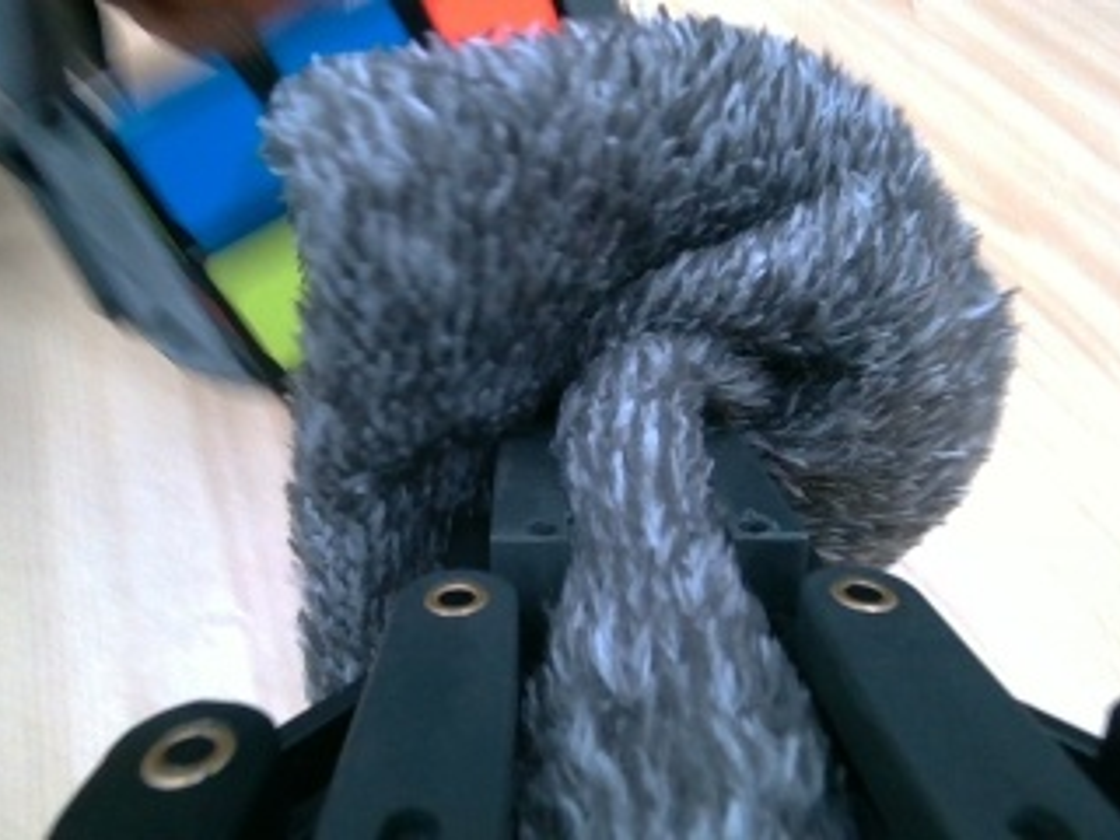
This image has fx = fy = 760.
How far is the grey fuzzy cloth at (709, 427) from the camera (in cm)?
9.7
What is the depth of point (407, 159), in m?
0.073
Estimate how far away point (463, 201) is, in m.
0.076
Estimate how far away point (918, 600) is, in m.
0.070
